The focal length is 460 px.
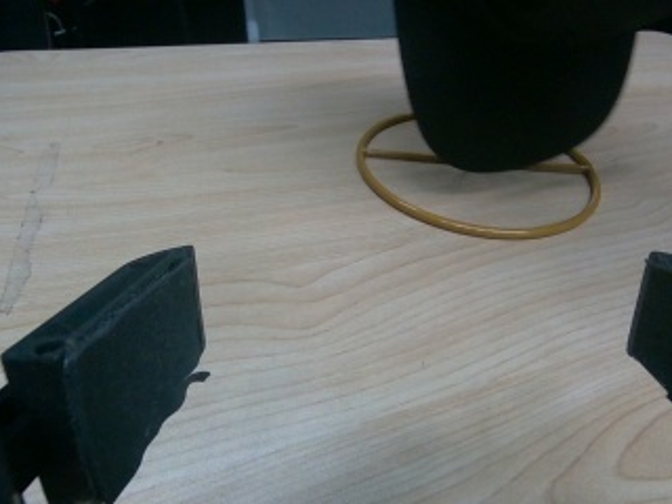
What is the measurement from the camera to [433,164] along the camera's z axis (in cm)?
29.8

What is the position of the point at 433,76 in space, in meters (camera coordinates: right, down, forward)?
(0.050, -0.089, 0.229)

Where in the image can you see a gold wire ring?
[479, 194]

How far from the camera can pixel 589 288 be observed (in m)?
0.212

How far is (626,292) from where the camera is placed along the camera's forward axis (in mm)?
210

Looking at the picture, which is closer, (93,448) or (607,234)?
(93,448)

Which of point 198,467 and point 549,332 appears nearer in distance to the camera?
point 198,467

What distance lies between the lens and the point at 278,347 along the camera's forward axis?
0.610 ft

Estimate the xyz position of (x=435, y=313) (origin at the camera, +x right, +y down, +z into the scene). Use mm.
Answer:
(44, 27, 199)

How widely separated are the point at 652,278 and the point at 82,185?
285mm

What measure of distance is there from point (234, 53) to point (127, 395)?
44.5 centimetres

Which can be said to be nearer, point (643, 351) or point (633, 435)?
point (643, 351)

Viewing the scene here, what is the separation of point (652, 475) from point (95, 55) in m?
0.508

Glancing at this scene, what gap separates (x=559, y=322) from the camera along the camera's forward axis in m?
0.196

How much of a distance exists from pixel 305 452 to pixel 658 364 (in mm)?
113

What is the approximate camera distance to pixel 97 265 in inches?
8.72

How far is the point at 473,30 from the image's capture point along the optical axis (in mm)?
210

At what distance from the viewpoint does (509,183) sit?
28.4cm
